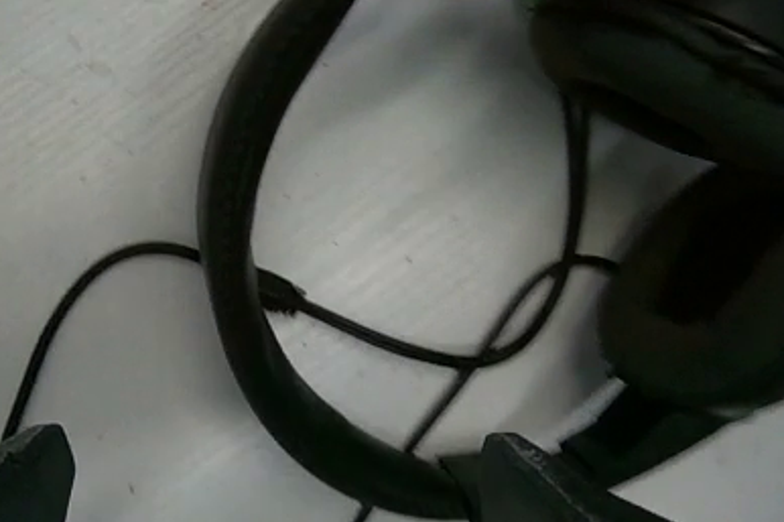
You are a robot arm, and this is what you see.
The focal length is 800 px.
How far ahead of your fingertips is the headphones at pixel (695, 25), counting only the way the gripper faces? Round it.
9 centimetres
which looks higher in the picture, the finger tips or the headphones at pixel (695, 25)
The headphones at pixel (695, 25)
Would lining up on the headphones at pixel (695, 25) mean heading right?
Yes
